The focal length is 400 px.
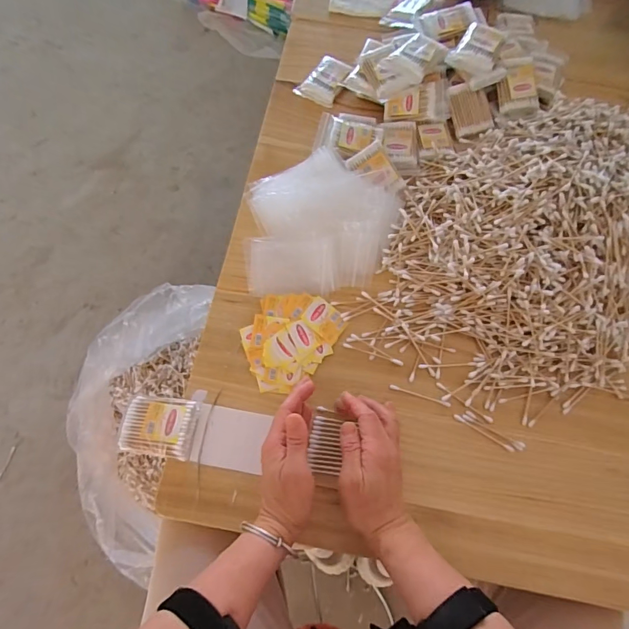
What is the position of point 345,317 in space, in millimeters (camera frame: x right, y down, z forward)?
(38, 4, 495)

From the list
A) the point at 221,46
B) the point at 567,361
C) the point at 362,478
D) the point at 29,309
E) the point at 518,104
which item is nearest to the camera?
the point at 362,478

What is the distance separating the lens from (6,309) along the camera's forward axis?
108.8 cm

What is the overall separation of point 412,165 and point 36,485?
39.57 inches

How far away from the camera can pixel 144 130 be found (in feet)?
4.310

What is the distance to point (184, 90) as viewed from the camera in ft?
4.469

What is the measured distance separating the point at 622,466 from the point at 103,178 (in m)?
1.398

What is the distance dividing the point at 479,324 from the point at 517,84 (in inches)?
14.48

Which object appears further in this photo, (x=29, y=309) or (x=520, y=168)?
(x=29, y=309)

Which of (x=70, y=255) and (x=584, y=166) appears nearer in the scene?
(x=584, y=166)

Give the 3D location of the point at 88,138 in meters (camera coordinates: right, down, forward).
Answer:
(-0.742, -0.576, 1.329)

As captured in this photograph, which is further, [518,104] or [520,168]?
[518,104]

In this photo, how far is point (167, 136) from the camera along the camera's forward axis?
4.234 ft

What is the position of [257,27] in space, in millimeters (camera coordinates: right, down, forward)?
(-196, -995, 1403)

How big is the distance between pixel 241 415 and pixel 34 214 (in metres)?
1.141

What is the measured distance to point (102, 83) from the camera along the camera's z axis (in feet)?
4.673

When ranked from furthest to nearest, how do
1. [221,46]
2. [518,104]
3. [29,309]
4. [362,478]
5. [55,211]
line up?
1. [221,46]
2. [55,211]
3. [29,309]
4. [518,104]
5. [362,478]

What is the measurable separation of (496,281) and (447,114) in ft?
0.894

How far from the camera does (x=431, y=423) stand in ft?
1.490

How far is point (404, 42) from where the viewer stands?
581mm

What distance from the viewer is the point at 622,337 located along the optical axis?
47.3cm

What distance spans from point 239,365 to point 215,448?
94 millimetres

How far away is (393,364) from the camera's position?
477mm
